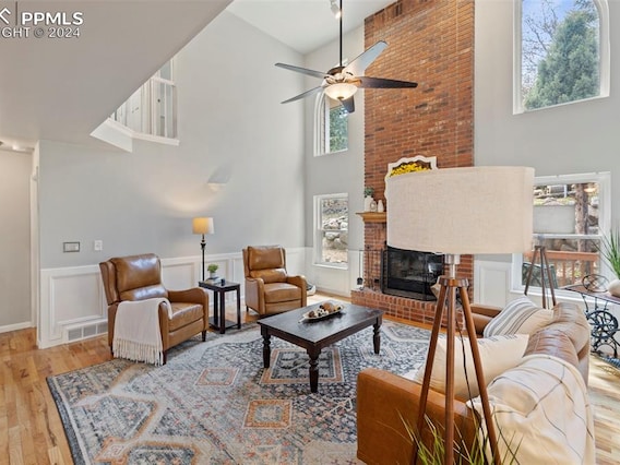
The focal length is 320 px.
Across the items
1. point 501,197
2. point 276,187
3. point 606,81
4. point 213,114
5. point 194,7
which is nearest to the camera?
point 501,197

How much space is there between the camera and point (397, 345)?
3585mm

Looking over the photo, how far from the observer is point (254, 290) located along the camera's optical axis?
14.1 feet

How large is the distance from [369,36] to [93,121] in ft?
15.0

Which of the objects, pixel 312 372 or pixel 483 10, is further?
pixel 483 10

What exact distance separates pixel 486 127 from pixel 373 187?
1.75 m

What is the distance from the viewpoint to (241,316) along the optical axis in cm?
462

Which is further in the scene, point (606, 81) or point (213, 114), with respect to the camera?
point (213, 114)

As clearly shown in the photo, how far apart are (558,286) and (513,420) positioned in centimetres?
355

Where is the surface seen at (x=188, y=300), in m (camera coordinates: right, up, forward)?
(-1.39, -0.78, 3.63)

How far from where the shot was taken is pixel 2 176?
3773 mm

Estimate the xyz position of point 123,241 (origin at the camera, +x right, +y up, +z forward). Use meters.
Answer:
(-2.42, -0.12, 4.09)

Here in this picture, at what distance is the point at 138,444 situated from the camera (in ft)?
6.34

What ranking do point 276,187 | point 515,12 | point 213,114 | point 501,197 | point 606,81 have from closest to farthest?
1. point 501,197
2. point 606,81
3. point 515,12
4. point 213,114
5. point 276,187

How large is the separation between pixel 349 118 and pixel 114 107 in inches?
164

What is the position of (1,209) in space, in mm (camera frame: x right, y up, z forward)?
(-3762, 286, 3776)

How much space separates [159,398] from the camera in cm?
243

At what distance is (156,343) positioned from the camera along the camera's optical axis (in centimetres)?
297

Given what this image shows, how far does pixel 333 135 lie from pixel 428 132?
2.02 meters

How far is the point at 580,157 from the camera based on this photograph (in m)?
3.61

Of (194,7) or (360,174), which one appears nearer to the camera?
(194,7)

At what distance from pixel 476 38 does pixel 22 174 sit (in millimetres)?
6101

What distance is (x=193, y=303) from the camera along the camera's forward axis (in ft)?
11.7
